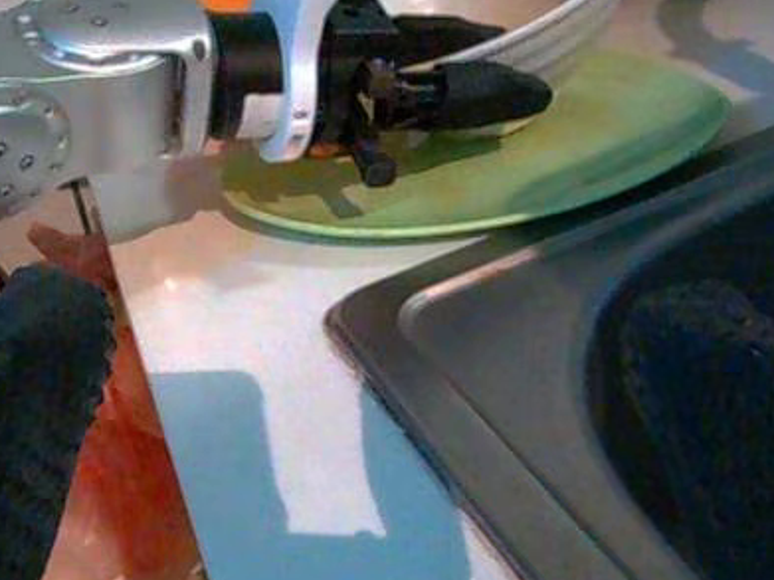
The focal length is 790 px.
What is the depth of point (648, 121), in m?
0.367
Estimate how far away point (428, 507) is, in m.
0.214
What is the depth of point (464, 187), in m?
0.354
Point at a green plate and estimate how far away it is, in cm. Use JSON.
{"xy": [628, 115], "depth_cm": 37.9}
